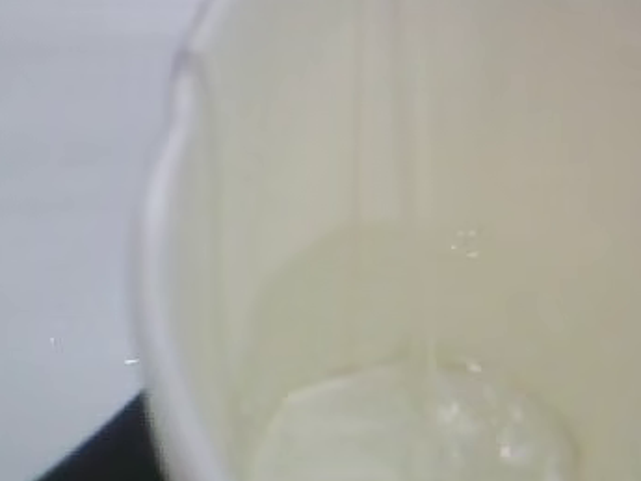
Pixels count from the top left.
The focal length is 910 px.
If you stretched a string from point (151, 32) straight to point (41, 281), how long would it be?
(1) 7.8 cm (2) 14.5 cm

(2) 14.5 cm

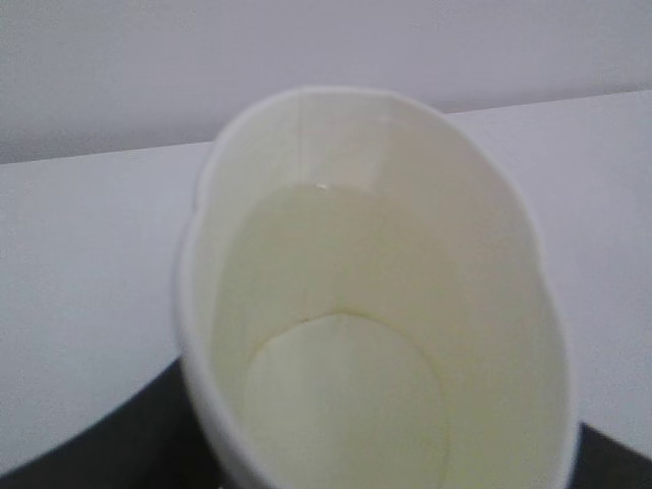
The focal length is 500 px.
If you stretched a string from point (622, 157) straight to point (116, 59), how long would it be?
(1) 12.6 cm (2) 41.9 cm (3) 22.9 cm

(2) 41.9 cm

